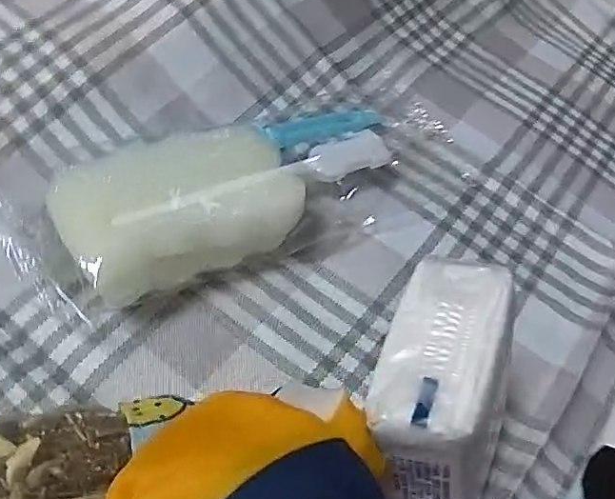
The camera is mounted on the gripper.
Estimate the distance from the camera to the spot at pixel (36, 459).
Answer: 16.7 cm
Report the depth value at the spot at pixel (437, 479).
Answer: 15.9 cm
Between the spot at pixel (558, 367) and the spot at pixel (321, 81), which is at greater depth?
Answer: the spot at pixel (321, 81)
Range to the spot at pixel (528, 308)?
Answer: 26.9 cm
